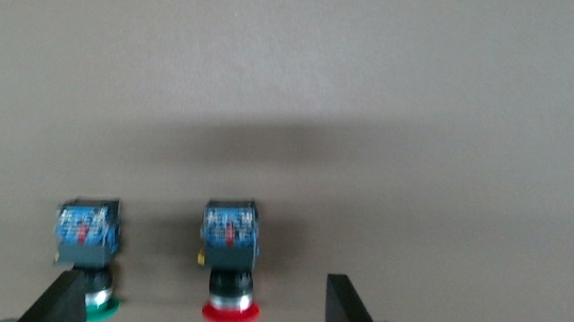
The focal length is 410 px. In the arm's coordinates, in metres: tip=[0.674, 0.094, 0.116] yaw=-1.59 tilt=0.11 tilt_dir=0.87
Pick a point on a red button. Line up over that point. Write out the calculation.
Red button: pixel (231, 266)
Going straight down, the gripper lands at: (231, 219)
Gap right in the image ≈ 0.000 m
Gap up in the image ≈ -0.030 m
Image right, in the arm's axes = (cos(yaw), sin(yaw)) = (cos(-1.59), sin(-1.59)) = (-0.019, -1.000)
Image up, in the arm's axes = (-sin(yaw), cos(yaw)) = (1.000, -0.019)
Move = gap right × image right + gap up × image up = 0.000 × (-0.019, -1.000) + (-0.030) × (1.000, -0.019) = (-0.030, 0.001) m
Target = tip + move = (0.674, 0.094) + (-0.030, 0.001) = (0.644, 0.095) m
Length of the move = √((-0.030)² + 0.001²) = 0.030 m
Lined up before the move (within 0.02 m)? 0.030 ≥ 0.02, so no
